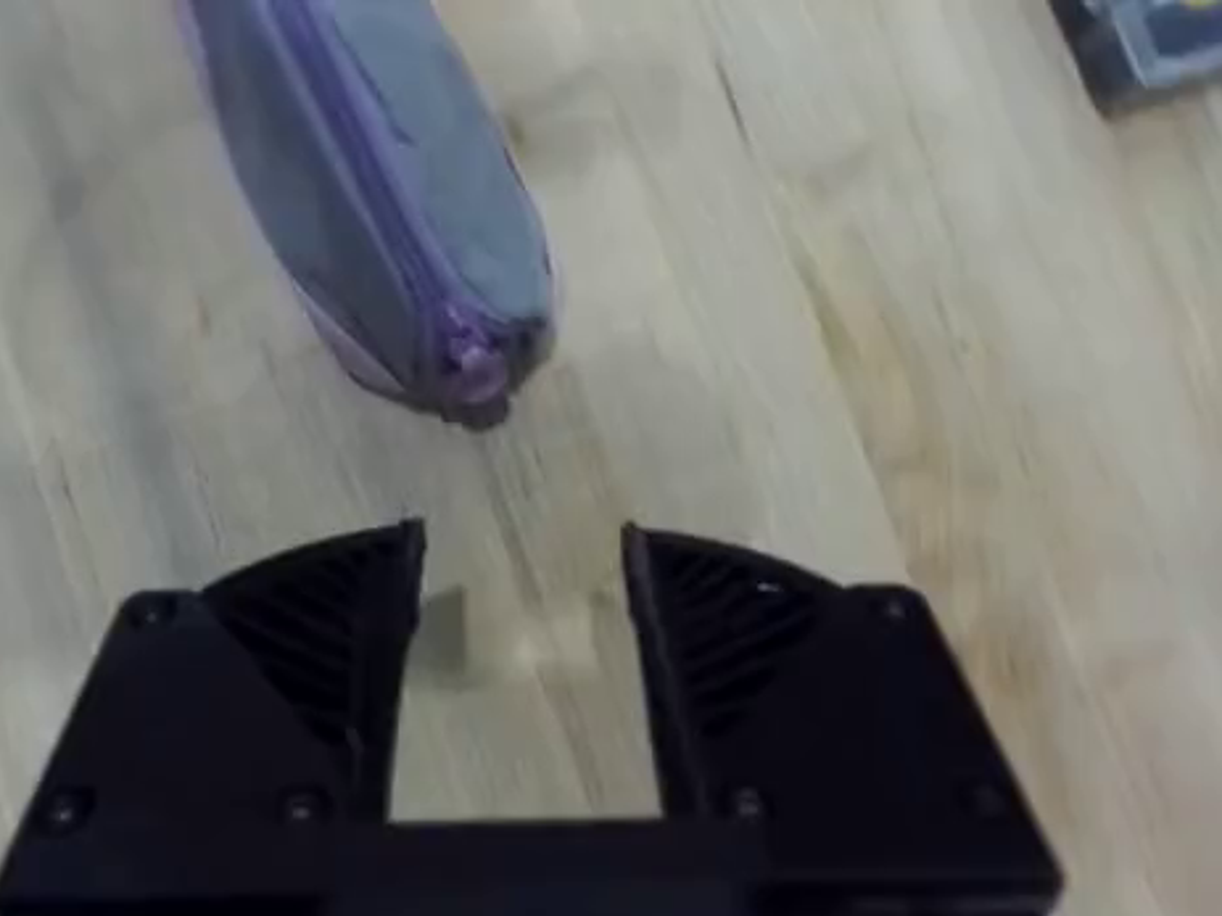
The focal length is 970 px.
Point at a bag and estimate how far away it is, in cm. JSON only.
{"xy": [384, 186], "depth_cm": 25.8}
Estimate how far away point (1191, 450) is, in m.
0.367
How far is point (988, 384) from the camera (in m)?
0.363
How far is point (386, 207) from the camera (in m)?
0.259
